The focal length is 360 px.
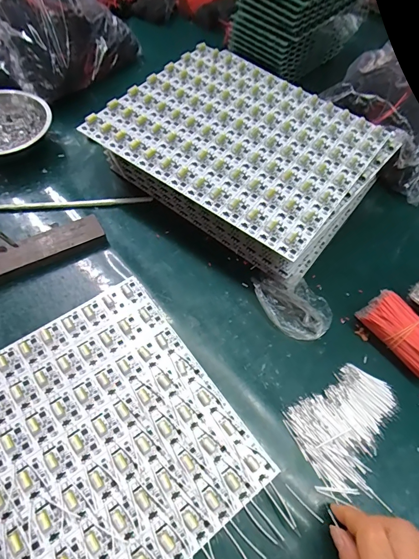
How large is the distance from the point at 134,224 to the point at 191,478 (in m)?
0.286

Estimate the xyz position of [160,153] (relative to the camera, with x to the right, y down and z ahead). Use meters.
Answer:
(-0.054, -0.139, 0.391)

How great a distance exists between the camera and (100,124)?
407 mm

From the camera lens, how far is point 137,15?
63.9cm

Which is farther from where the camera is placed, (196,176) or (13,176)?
(13,176)

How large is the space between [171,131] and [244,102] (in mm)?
105

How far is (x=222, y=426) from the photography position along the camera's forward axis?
0.329m

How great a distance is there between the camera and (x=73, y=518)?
28.4 centimetres

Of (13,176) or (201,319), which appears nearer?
(201,319)

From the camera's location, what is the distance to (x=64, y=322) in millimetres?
369

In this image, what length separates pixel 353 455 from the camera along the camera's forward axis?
32.0 cm

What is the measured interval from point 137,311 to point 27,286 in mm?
126

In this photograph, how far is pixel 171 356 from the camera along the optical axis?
359 millimetres

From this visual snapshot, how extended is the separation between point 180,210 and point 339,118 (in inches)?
8.90

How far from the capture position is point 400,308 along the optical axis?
35.7cm

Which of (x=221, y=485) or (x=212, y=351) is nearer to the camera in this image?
(x=221, y=485)

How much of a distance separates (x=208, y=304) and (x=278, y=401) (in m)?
0.122

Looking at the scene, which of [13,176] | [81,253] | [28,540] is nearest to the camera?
[28,540]

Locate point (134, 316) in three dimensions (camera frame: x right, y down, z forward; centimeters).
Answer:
(-8.0, 3.9, 37.7)

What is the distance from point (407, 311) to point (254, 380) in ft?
0.552

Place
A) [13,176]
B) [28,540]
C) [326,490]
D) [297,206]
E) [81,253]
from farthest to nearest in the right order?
1. [13,176]
2. [81,253]
3. [297,206]
4. [326,490]
5. [28,540]

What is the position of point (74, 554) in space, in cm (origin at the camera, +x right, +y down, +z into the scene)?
(-10.3, 21.1, 27.3)

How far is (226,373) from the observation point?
355 millimetres
